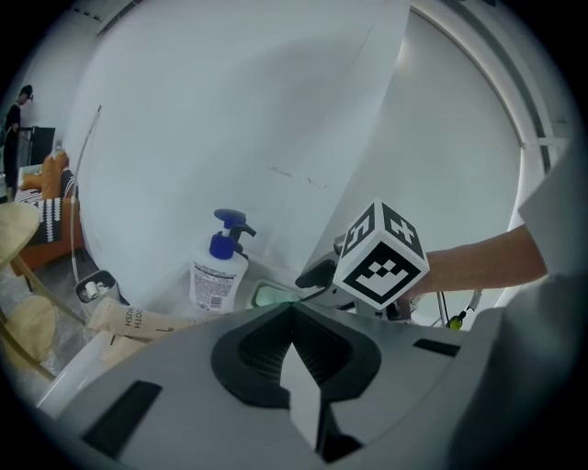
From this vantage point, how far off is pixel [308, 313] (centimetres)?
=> Its depth is about 8.5 cm.
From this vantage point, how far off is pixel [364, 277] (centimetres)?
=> Its depth is about 11.1 cm.
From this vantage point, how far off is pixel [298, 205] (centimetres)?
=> Its depth is about 28.2 cm.
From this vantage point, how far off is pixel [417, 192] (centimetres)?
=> Its depth is about 41.9 cm.
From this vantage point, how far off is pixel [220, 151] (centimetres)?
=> Its depth is about 25.4 cm.
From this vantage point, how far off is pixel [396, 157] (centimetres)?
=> Its depth is about 39.5 cm.
